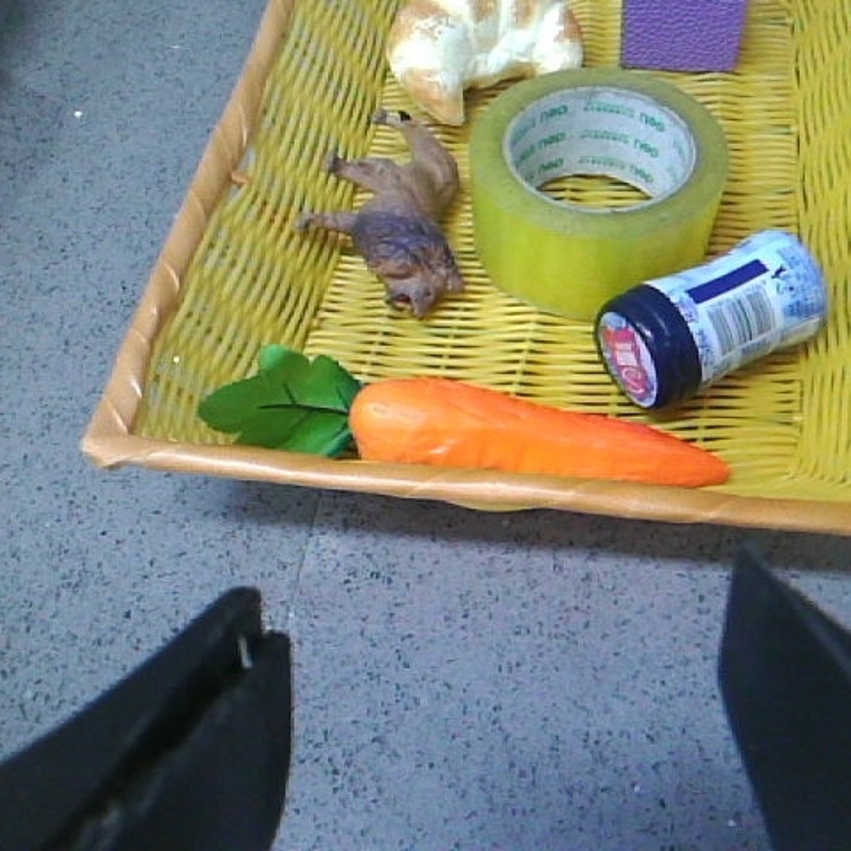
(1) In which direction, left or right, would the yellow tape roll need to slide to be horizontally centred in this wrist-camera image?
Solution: left
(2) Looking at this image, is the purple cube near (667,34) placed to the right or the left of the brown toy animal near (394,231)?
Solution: right
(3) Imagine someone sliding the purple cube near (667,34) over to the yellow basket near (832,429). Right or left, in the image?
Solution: right
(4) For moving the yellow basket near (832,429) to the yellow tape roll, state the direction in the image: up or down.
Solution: up
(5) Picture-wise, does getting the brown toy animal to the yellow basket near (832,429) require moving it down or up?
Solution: down
